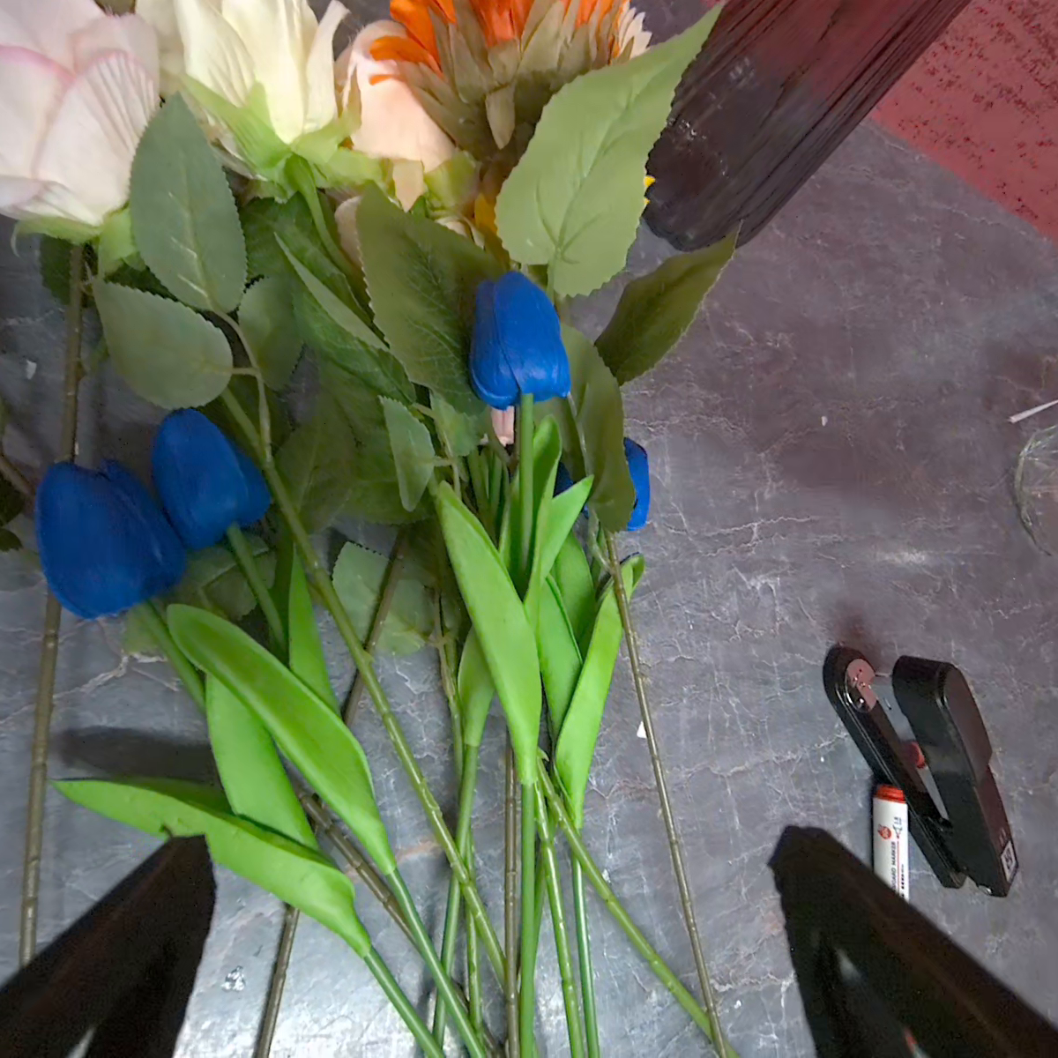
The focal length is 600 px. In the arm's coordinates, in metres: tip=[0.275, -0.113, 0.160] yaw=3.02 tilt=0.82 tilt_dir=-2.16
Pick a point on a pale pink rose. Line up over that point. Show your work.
Pale pink rose: pixel (18, 97)
Spot straight below the gripper: (339, 768)
Gap right in the image: about -0.103 m
Gap up in the image: about 0.167 m
Image right, in the arm's axes = (cos(yaw), sin(yaw)) = (cos(3.02), sin(3.02)) = (-0.993, 0.121)
Image up, in the arm's axes = (-sin(yaw), cos(yaw)) = (-0.121, -0.993)
Move = gap right * image right + gap up * image up = -0.103 * (-0.993, 0.121) + 0.167 * (-0.121, -0.993) = (0.082, -0.178) m
Goal = tip + move = (0.275, -0.113) + (0.082, -0.178) = (0.357, -0.291) m
Length of the move = sqrt(0.082^2 + (-0.178)^2) = 0.196 m
Already lined up (within 0.02 m)? 0.196 >= 0.02, so no
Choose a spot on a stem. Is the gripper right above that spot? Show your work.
Stem: pixel (29, 920)
Spot straight below the gripper: (339, 768)
Gap right in the image: about -0.085 m
Gap up in the image: about -0.039 m
Image right, in the arm's axes = (cos(yaw), sin(yaw)) = (cos(3.02), sin(3.02)) = (-0.993, 0.121)
Image up, in the arm's axes = (-sin(yaw), cos(yaw)) = (-0.121, -0.993)
Move = gap right * image right + gap up * image up = -0.085 * (-0.993, 0.121) + (-0.039) * (-0.121, -0.993) = (0.089, 0.028) m
Goal = tip + move = (0.275, -0.113) + (0.089, 0.028) = (0.364, -0.085) m
Length of the move = sqrt(0.089^2 + 0.028^2) = 0.093 m
Lined up (within 0.02 m)? 0.093 >= 0.02, so no
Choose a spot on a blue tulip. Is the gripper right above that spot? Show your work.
Blue tulip: pixel (111, 553)
Spot straight below the gripper: (339, 768)
Gap right in the image: about -0.072 m
Gap up in the image: about 0.061 m
Image right, in the arm's axes = (cos(yaw), sin(yaw)) = (cos(3.02), sin(3.02)) = (-0.993, 0.121)
Image up, in the arm's axes = (-sin(yaw), cos(yaw)) = (-0.121, -0.993)
Move = gap right * image right + gap up * image up = -0.072 * (-0.993, 0.121) + 0.061 * (-0.121, -0.993) = (0.064, -0.069) m
Goal = tip + move = (0.275, -0.113) + (0.064, -0.069) = (0.339, -0.182) m
Length of the move = sqrt(0.064^2 + (-0.069)^2) = 0.094 m
Lined up (within 0.02 m)? 0.094 >= 0.02, so no
